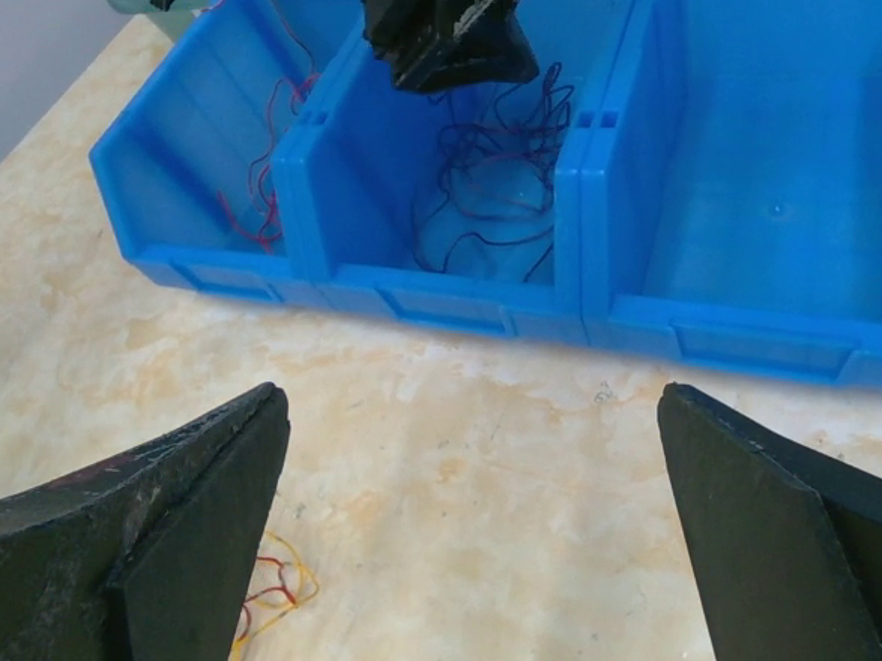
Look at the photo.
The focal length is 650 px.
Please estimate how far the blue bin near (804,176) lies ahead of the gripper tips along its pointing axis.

21.3 cm

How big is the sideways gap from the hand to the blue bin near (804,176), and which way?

Right: 18.2 cm

